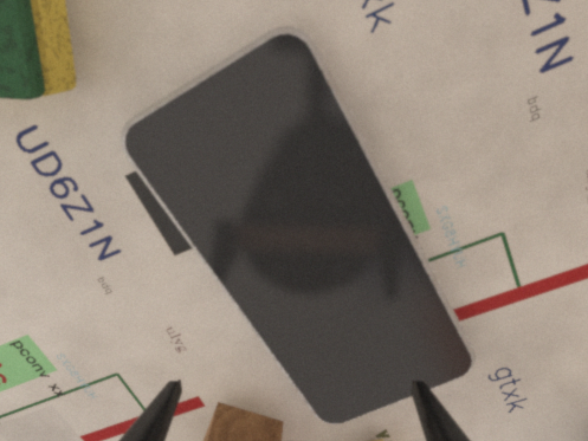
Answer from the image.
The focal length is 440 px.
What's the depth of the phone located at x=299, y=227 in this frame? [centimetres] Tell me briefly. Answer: The distance between the lens and the phone located at x=299, y=227 is 14.7 cm.
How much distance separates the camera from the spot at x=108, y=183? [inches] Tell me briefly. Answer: The range from the camera to the spot at x=108, y=183 is 6.0 in.
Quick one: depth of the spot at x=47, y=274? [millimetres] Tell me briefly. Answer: Relative to the camera, the spot at x=47, y=274 sits at a depth of 169 mm.
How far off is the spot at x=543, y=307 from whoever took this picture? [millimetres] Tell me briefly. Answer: The spot at x=543, y=307 has a depth from the camera of 164 mm.
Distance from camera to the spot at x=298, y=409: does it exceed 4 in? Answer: Yes.
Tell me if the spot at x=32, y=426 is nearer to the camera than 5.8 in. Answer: No.
